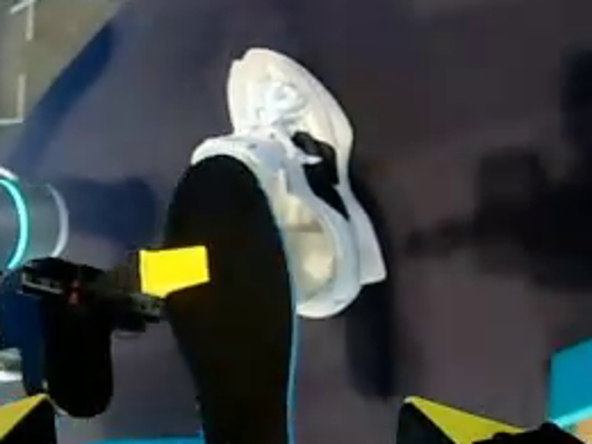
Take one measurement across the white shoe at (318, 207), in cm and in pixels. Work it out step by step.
True span ~ 26.6 cm
Edges: (228, 77), (370, 283)
Span in the image = sqrt((370 - 228)**2 + (283 - 77)**2) = 250 px
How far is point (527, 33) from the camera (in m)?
0.368
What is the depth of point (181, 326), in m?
0.289
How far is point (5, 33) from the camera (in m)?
2.339
